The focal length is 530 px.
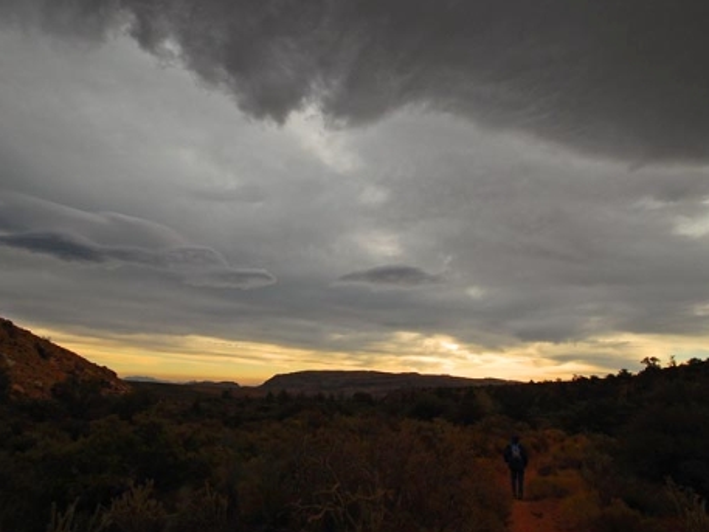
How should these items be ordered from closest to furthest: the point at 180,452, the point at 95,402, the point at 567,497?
the point at 180,452
the point at 567,497
the point at 95,402

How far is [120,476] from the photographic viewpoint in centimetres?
1114

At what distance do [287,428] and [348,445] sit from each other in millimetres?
13980

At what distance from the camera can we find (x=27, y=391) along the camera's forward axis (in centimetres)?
2714

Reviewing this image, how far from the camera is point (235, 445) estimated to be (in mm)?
16618

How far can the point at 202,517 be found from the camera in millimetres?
9775

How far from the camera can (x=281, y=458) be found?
12.2 m

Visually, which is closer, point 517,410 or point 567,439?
point 567,439

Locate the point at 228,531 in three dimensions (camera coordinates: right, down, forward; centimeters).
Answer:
(-231, 482, 973)

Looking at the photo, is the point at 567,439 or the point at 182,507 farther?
the point at 567,439

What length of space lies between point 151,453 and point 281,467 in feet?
12.0

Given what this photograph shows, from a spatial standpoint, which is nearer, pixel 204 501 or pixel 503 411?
pixel 204 501

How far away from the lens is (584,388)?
47.2 m

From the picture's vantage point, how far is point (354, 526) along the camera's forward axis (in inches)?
313

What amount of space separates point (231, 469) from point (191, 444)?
2529mm

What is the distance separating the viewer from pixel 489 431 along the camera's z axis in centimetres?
2894

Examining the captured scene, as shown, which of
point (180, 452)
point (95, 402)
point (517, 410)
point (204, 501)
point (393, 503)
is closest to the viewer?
point (393, 503)

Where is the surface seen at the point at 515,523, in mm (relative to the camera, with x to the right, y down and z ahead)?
(3997, 6444, 13914)

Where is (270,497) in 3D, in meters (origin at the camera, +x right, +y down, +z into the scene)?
(-1.67, 4.54, 10.56)

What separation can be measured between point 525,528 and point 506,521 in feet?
4.75

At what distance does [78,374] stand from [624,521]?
111 ft

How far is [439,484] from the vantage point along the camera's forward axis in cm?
869

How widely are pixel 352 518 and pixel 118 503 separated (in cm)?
444
